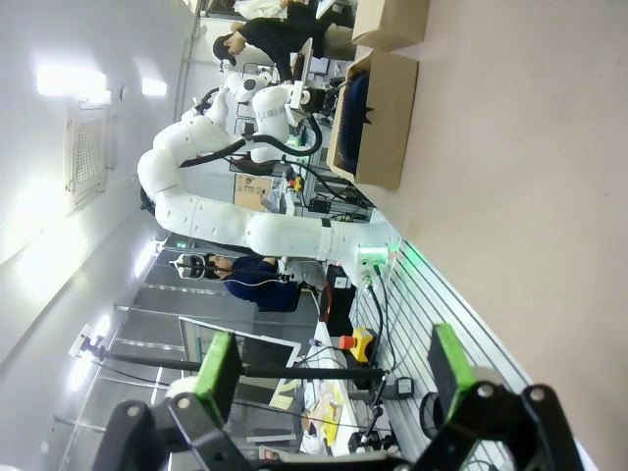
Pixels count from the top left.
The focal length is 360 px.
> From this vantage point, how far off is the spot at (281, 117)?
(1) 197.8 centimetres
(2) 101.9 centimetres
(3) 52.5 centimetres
2
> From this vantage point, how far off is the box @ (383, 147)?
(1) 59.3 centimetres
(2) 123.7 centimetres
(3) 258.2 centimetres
1
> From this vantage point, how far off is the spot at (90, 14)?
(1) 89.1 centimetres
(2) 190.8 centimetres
2
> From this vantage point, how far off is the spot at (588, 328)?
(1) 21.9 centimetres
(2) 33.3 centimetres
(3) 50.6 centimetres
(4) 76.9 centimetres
1
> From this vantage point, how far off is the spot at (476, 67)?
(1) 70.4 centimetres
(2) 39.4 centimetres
2
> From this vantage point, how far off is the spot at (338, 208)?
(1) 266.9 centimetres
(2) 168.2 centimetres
1
